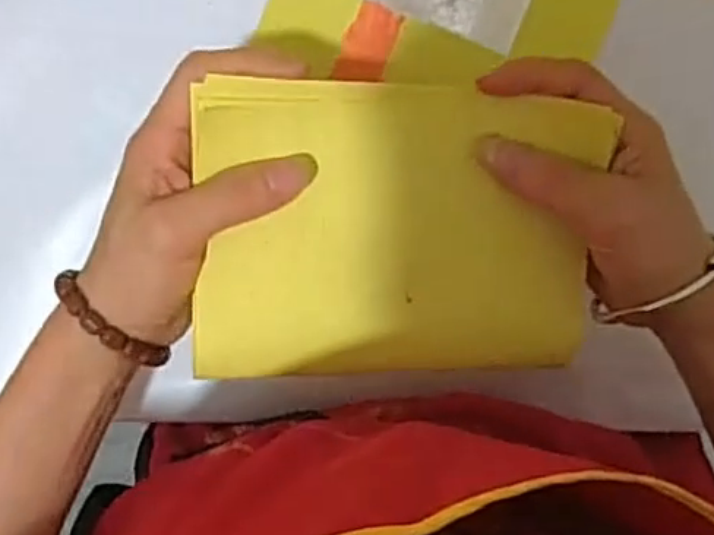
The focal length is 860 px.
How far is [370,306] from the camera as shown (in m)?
0.339

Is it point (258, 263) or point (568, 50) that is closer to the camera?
point (258, 263)

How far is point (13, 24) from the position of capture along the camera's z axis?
1.416ft

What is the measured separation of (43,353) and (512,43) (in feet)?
0.869

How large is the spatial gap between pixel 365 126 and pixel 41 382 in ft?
0.508

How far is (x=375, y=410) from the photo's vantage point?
409 millimetres

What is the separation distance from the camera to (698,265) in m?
0.328

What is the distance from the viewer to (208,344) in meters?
0.332

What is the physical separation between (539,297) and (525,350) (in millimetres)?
25

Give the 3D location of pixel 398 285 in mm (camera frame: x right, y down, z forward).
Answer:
(16, 7, 338)

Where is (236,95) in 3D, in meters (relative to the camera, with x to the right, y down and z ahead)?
(-0.044, -0.063, 0.312)

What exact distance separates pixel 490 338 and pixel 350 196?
0.086 metres

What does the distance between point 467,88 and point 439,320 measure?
0.093 meters

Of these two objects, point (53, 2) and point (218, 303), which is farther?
point (53, 2)

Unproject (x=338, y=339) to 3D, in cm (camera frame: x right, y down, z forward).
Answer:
(-0.7, 2.9, 34.0)

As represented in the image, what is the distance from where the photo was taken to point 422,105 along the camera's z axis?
12.71 inches

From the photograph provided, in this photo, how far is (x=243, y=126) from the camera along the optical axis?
31.7 cm

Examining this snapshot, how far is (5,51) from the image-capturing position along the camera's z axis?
431 mm

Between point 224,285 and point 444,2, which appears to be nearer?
point 224,285

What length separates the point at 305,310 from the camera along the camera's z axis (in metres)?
0.334

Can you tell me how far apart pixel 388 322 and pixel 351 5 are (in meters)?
0.178
